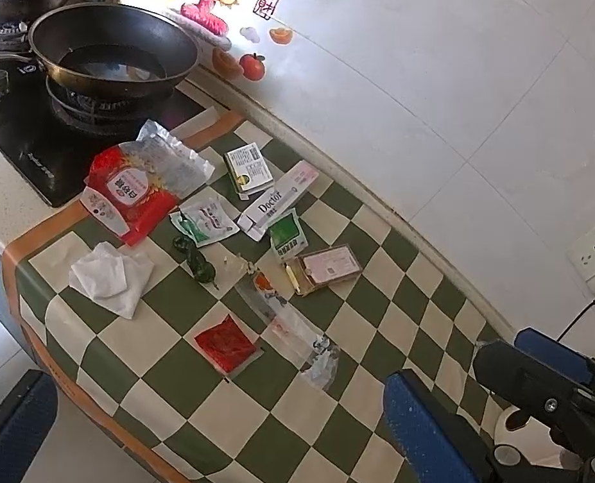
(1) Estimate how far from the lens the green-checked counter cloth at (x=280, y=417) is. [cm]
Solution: Around 47.7 cm.
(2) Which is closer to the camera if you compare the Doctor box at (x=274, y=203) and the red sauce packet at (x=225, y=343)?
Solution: The red sauce packet.
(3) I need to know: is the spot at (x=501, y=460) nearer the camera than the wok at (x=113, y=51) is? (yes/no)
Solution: Yes.
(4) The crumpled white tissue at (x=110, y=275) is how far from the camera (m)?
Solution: Around 0.460 m.
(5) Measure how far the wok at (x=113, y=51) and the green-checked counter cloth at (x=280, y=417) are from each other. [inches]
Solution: Around 29.0 in.
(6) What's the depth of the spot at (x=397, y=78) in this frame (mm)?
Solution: Around 648 mm.
